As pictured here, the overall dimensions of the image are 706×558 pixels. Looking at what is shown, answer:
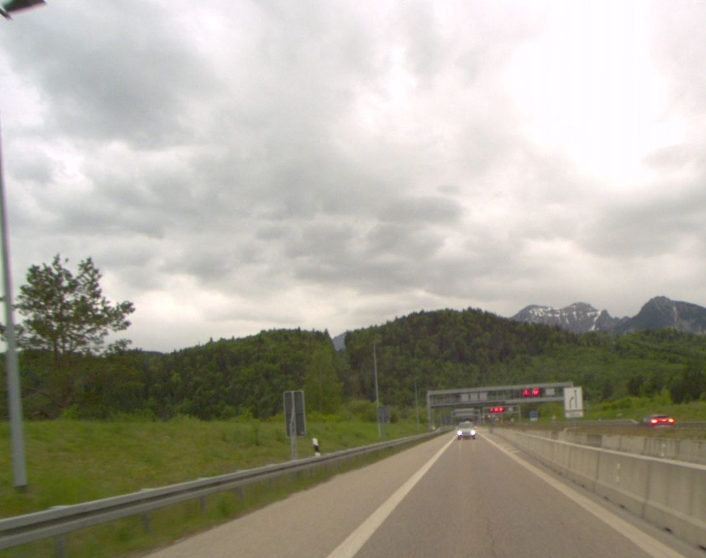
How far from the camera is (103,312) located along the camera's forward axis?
2783 cm

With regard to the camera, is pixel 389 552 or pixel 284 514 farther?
pixel 284 514

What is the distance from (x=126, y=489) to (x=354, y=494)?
5.81 meters

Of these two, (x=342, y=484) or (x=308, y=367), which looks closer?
(x=342, y=484)

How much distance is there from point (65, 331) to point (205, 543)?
19.1 metres

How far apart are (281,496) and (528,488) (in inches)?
234

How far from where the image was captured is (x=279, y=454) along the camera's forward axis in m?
28.1

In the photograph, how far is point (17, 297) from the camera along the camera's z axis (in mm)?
27466

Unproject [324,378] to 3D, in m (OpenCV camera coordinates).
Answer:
(-3.24, 13.10, 79.84)

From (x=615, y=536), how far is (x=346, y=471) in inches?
591

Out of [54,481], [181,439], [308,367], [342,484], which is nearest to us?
[54,481]

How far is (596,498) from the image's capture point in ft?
35.3

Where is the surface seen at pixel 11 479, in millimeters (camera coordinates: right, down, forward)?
(-7008, 4279, 13351)

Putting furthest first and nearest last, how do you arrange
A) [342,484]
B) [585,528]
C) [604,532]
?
[342,484] → [585,528] → [604,532]

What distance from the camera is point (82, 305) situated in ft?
93.8

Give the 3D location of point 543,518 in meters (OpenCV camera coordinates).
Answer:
(3.20, 3.93, 9.07)

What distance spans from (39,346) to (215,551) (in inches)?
782

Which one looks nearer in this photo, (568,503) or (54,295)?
(568,503)

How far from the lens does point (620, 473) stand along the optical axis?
9.31 meters

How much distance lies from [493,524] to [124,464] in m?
13.3

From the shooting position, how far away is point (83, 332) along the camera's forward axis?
95.7 ft

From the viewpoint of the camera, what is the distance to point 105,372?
2838cm

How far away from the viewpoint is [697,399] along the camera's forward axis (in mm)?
67714
